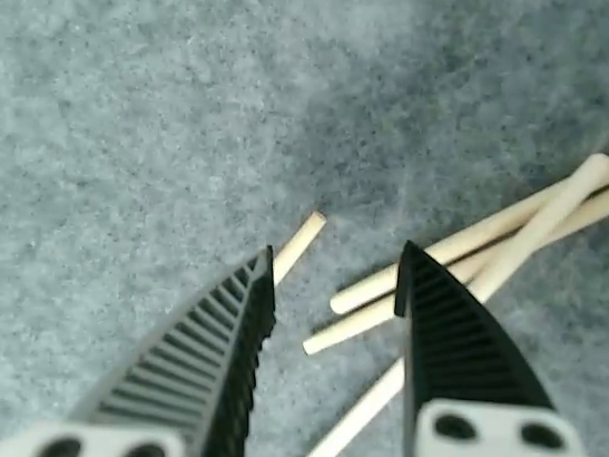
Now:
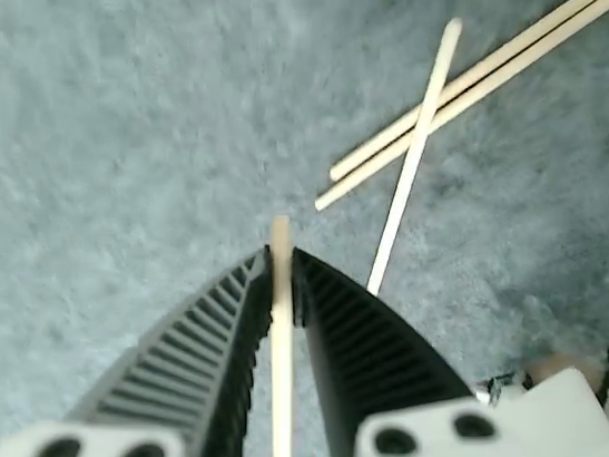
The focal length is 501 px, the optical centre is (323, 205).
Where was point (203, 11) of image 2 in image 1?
[169, 45]
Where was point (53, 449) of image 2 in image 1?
on the gripper
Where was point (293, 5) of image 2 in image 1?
[303, 49]
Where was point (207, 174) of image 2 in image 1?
[154, 275]
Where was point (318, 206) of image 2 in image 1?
[308, 349]
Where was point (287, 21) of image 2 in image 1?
[292, 73]
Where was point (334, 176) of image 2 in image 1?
[335, 309]
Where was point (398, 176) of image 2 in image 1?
hidden
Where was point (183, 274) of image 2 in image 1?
hidden
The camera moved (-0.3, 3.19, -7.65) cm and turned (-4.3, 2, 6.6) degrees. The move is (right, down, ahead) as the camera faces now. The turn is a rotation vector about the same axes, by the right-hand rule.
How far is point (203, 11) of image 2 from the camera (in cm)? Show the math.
Match in image 1: (169, 45)
Lens distortion: small
Corrected for the turn = (169, 45) rotated by (4.3, -2, -6.6) degrees = (125, 21)
Shift in x = 125 - 203 = -78 px
Pixels from centre = 125 - 323 = -198 px
Depth = (focal length · move right - pixels from centre · move ahead) / shift = (501 · (-0.3) - (-198) · (-7.65)) / (-78) = (-150.3 - 1514.7) / (-78) = -1665 / (-78) = 21.3 cm
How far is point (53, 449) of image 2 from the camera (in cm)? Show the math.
Match in image 1: it moves with the camera, so can't triangulate
Depth by eye ≈ 7.0 cm
